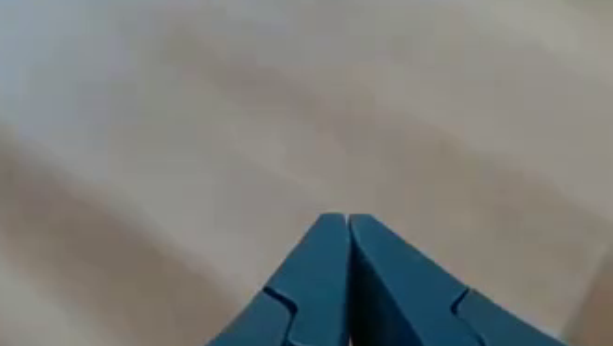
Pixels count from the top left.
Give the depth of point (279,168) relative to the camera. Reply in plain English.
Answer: That's 21.8 centimetres.
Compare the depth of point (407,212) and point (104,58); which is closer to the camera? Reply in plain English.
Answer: Point (407,212), by the look of it.
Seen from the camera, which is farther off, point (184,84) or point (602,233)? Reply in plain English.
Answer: That would be point (184,84).
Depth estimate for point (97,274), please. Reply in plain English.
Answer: I'd estimate 22.1 centimetres.
